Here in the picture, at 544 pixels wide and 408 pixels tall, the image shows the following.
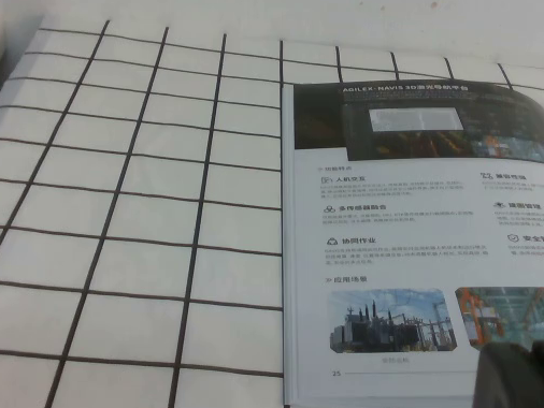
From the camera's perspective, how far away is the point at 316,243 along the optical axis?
1.188ft

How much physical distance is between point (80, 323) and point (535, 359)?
25.0 cm

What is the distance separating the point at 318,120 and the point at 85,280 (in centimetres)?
21.1

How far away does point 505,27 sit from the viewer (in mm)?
570

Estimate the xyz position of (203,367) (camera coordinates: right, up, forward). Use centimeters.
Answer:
(-3.2, -7.6, 29.9)

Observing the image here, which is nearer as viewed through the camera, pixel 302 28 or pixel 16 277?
pixel 16 277

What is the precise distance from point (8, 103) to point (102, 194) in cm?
11.7

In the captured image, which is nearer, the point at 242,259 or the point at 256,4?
the point at 242,259

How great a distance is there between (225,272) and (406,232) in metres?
0.106

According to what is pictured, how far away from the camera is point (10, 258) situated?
1.106 ft

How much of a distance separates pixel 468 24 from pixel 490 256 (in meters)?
0.283

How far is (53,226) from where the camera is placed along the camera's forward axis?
14.11 inches

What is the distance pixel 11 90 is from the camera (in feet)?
1.500

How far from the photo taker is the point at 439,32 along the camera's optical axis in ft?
1.871

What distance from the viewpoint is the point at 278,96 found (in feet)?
1.637

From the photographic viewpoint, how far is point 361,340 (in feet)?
1.031

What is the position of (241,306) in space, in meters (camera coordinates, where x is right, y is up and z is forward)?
(-0.016, -0.052, 0.329)

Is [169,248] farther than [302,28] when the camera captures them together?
No

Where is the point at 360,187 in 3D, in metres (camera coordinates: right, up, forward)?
(0.055, 0.010, 0.401)

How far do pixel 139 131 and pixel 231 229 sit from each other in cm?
11.3

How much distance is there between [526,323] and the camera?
1.078 feet
